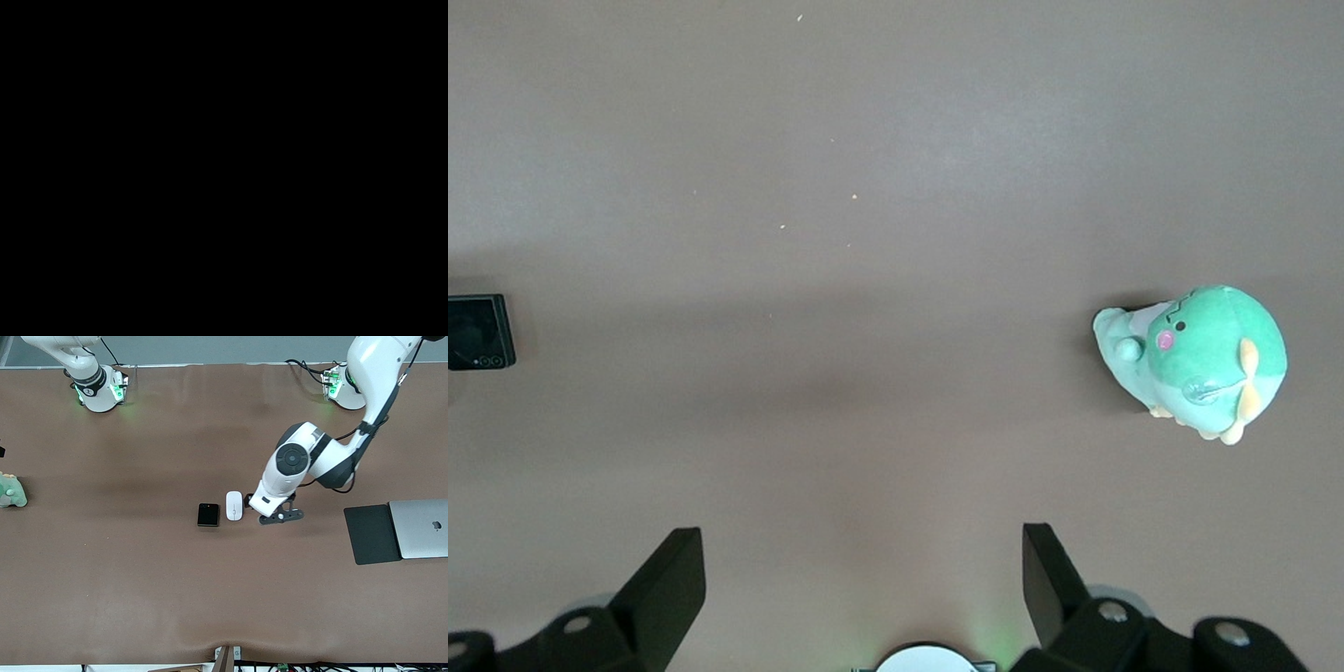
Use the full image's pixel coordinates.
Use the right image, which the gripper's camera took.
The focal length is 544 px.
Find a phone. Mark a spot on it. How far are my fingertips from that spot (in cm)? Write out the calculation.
Where the fingertips would meet: pixel (864, 535), depth ~ 16.4 cm
Phone: pixel (480, 332), depth ~ 59.3 cm
Forward = object depth - fingertip depth = 59.3 - 16.4 = 42.9 cm
Right of the fingertips ~ -45.2 cm
Down from the fingertips ~ -6.6 cm
Total distance = sqrt(forward**2 + right**2 + down**2) = sqrt(42.9**2 + (-45.2)**2 + (-6.6)**2) = 62.7 cm
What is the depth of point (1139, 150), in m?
0.55
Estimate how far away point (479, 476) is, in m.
0.65
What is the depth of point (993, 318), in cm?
59.3
